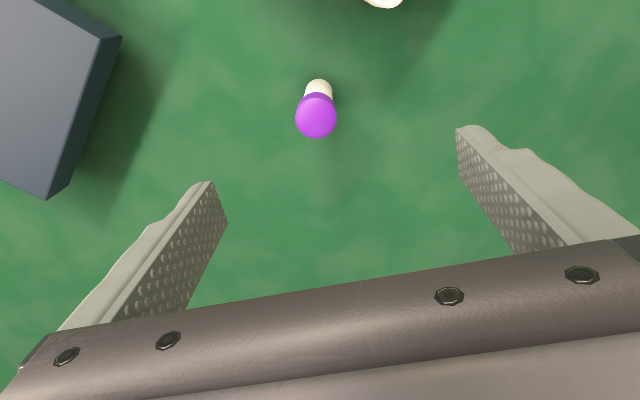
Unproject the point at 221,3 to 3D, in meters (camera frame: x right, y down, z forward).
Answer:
(-0.067, -0.133, 0.273)

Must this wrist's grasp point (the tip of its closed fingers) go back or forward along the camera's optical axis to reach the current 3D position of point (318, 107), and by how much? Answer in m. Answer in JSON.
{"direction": "forward", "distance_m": 0.042}

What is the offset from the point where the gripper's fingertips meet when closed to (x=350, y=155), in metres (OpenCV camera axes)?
(0.018, -0.026, 0.134)

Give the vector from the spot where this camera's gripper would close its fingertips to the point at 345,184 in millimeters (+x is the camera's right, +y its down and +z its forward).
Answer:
(14, -3, 145)

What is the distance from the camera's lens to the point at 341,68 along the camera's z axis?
11.41 inches

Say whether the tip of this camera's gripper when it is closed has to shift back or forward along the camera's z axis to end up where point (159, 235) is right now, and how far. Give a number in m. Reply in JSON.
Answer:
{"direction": "back", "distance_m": 0.043}

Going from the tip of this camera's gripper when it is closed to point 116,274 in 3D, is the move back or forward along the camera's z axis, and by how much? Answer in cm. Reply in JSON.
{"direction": "back", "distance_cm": 6.1}

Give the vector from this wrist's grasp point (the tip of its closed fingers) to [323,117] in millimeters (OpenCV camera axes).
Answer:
(-5, -38, 45)

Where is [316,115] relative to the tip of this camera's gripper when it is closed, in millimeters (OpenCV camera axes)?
(-9, -39, 44)

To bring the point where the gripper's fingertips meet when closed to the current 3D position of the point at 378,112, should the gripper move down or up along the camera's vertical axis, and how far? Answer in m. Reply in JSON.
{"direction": "up", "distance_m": 0.056}

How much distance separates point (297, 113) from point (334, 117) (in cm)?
2.1

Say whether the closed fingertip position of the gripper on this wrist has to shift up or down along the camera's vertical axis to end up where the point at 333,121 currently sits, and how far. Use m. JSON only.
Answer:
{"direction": "up", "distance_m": 0.036}

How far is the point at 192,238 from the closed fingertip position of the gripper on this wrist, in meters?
0.068

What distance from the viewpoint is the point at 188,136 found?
12.39 inches

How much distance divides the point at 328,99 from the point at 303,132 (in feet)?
0.079

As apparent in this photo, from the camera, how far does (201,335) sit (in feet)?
0.238

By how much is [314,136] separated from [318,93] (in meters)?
0.026

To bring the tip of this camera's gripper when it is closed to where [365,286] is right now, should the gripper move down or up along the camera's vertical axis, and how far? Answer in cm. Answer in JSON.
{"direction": "down", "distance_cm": 2.6}

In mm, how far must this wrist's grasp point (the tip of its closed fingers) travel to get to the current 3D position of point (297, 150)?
138

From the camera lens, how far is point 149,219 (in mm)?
349
